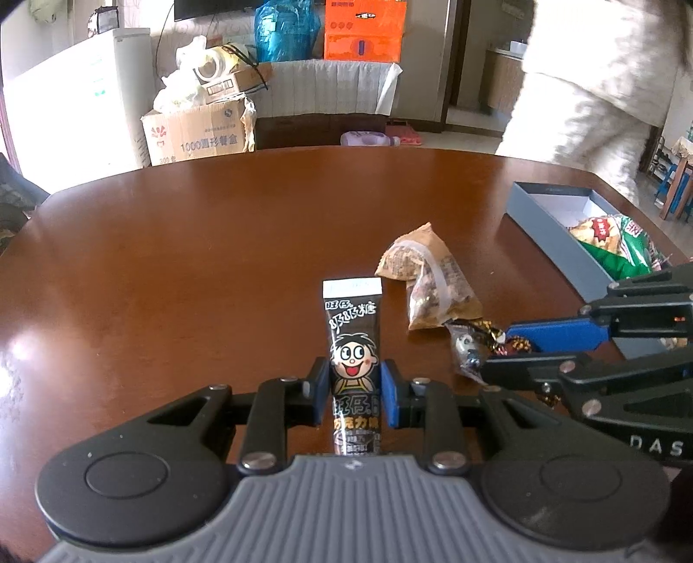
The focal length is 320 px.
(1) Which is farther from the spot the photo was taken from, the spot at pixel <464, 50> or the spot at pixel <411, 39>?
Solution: The spot at pixel <464, 50>.
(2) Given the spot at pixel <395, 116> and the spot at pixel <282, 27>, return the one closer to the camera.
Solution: The spot at pixel <282, 27>.
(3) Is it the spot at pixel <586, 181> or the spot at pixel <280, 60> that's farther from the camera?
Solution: The spot at pixel <280, 60>.
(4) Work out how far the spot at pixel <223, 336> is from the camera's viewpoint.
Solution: 0.7 feet.
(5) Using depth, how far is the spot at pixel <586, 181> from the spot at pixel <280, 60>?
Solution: 5.3 feet.
